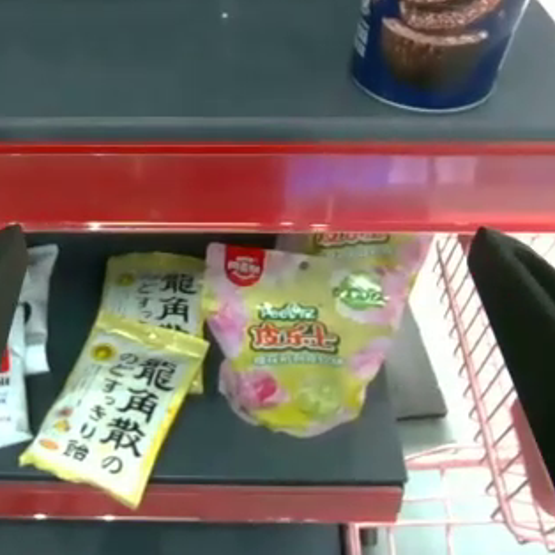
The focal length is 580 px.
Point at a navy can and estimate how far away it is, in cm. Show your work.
Location: (442, 20)
Edges: (363, 5), (512, 35)
Apparent size = √((512 - 363)² + (35 - 5)²) = 152 px
Actual size ≈ 5.9 cm
Distance = focal length · actual size / apparent size = 580 · 5.9 / 152 = 22.5 cm
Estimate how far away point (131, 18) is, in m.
0.316
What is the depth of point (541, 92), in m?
0.258
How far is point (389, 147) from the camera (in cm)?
24.2
